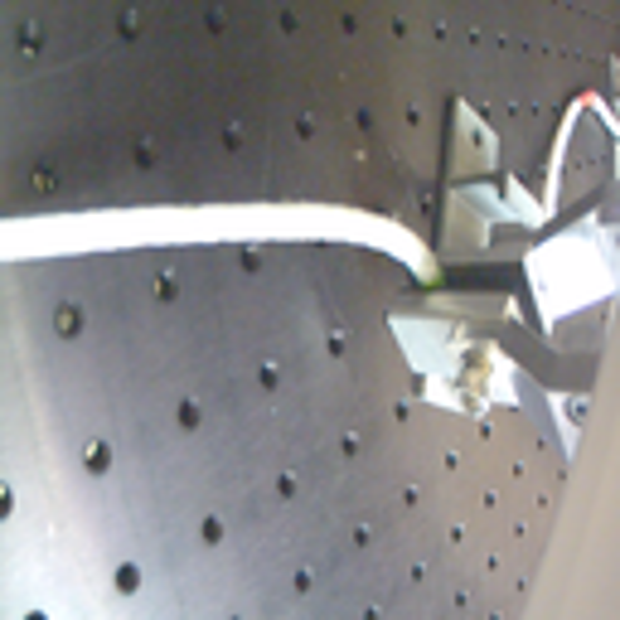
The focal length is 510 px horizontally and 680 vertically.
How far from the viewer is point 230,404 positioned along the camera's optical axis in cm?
12.9

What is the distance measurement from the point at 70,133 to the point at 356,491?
11.2cm

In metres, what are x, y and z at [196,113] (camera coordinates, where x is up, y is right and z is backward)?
(0.037, -0.028, -0.124)

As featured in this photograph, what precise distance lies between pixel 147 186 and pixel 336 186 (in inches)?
2.32

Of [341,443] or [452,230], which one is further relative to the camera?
[452,230]

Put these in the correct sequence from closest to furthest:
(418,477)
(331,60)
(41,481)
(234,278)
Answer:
1. (41,481)
2. (234,278)
3. (331,60)
4. (418,477)

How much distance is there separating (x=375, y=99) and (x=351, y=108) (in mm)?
12

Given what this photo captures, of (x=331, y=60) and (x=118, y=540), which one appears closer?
(x=118, y=540)

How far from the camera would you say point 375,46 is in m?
0.163

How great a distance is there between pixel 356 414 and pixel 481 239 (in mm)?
80

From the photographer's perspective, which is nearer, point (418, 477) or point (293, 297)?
point (293, 297)

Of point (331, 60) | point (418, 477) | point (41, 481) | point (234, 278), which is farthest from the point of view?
point (418, 477)

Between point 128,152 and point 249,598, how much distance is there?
0.307 ft

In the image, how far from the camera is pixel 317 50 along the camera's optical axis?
148mm

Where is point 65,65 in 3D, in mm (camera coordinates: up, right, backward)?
(42, -55, -104)

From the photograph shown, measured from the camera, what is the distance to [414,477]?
172 mm

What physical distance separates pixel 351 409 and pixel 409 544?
4.9cm

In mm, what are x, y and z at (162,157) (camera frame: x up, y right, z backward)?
(28, -35, -119)

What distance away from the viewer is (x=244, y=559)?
0.431 feet

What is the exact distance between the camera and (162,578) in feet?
0.384

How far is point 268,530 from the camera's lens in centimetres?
13.6

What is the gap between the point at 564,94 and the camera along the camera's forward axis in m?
0.253

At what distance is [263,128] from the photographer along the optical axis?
0.447 feet
